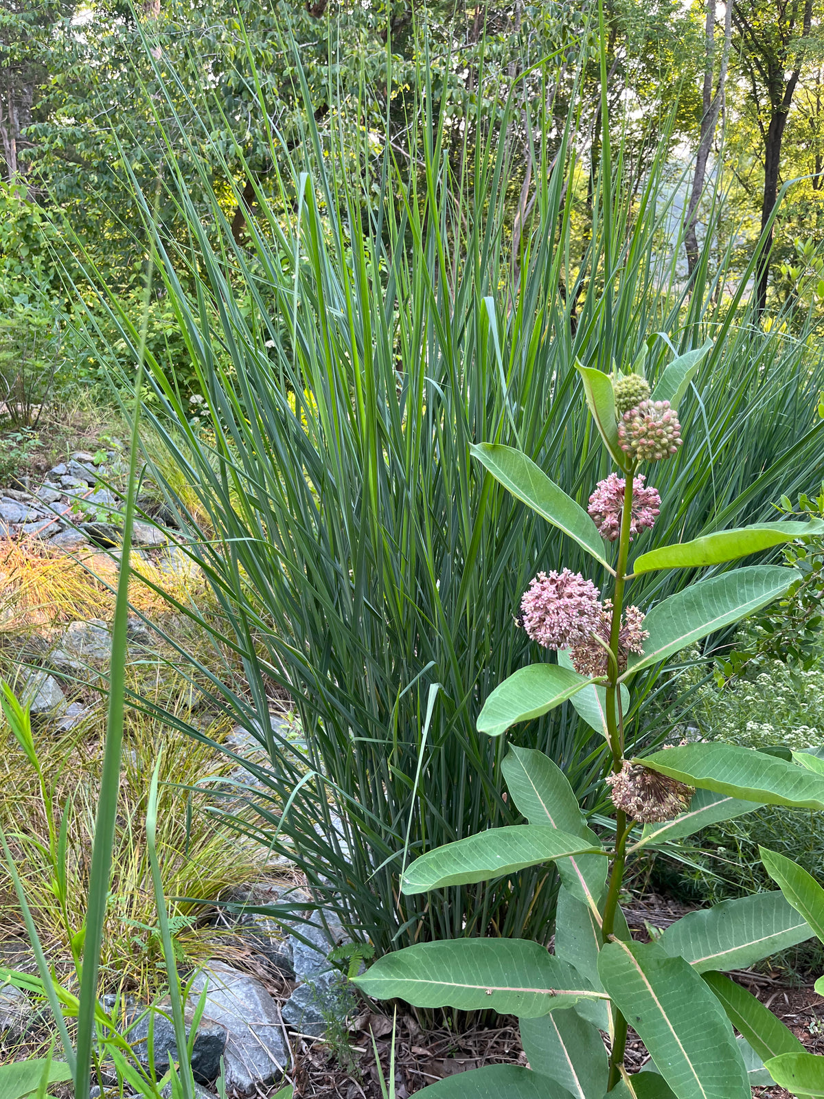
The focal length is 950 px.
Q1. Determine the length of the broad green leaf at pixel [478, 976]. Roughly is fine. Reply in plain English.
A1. Taking its longest dimension, the broad green leaf at pixel [478, 976] measures about 8 inches.

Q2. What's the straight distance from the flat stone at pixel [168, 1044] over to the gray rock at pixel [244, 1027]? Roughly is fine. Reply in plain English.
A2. Measured point to point, the flat stone at pixel [168, 1044] and the gray rock at pixel [244, 1027] are 4 inches apart.

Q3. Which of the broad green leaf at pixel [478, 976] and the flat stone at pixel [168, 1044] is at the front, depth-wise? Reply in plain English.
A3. From the camera's viewpoint, the closer of the broad green leaf at pixel [478, 976] and the flat stone at pixel [168, 1044] is the broad green leaf.

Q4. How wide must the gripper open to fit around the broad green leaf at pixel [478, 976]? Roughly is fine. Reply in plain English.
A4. The physical width of the broad green leaf at pixel [478, 976] comes out to 2 inches.

